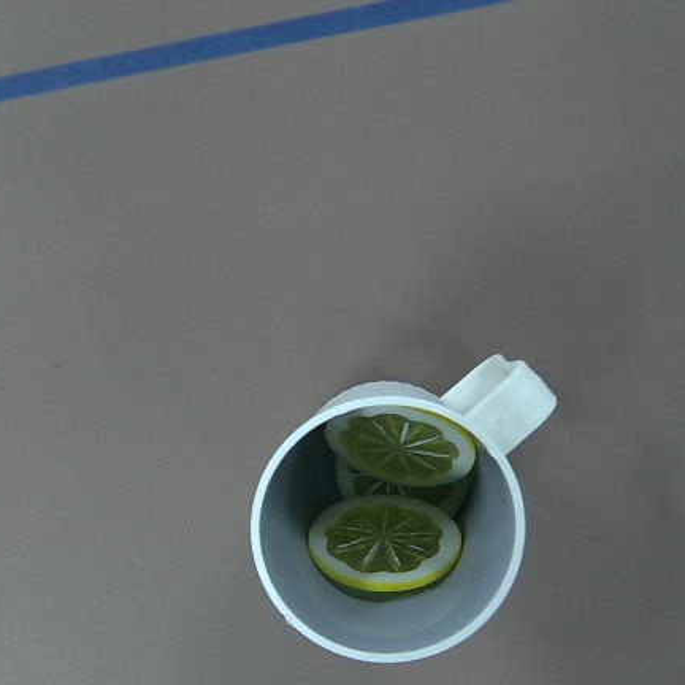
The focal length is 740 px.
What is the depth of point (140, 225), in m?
0.313
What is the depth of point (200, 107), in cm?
30.8
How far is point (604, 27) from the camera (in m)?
0.300
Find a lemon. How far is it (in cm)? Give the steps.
Location: (403, 444)
Opposite edges: (325, 430), (474, 460)
Apparent span = √((474 − 325)² + (460 − 430)²) = 152 px
Real span ≈ 5.8 cm
Depth = focal length × real span ÷ apparent span = 740 × 5.8 ÷ 152 = 28.2 cm
